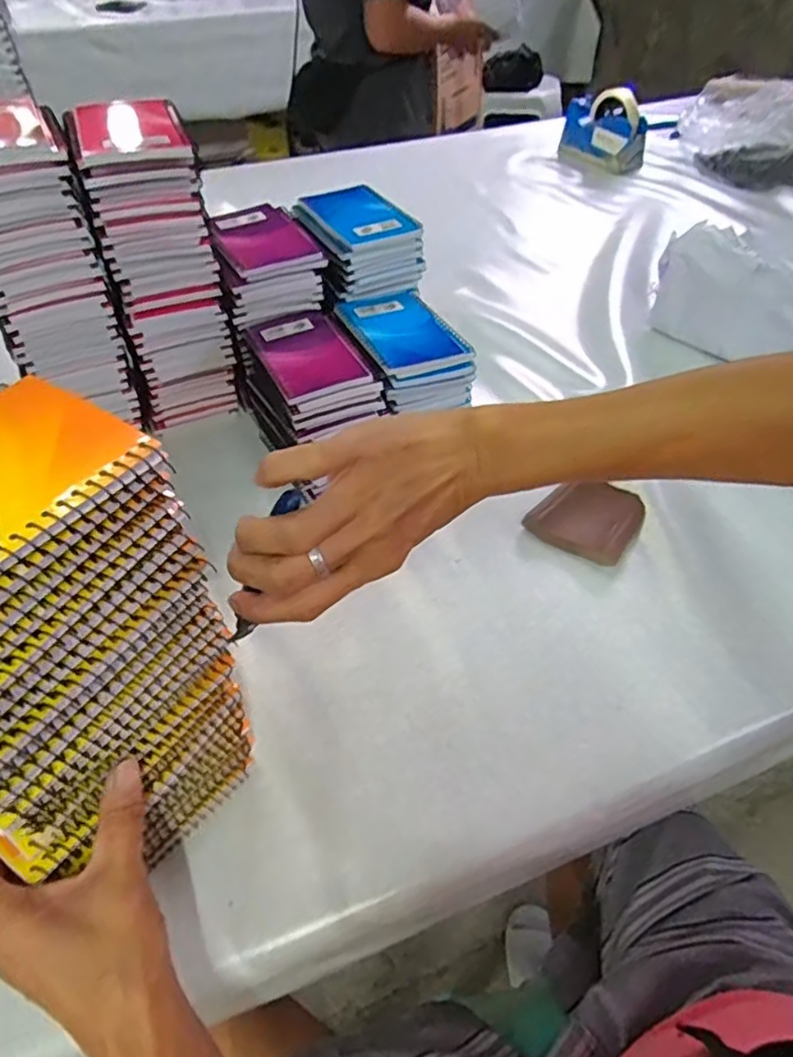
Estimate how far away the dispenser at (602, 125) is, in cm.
122.7
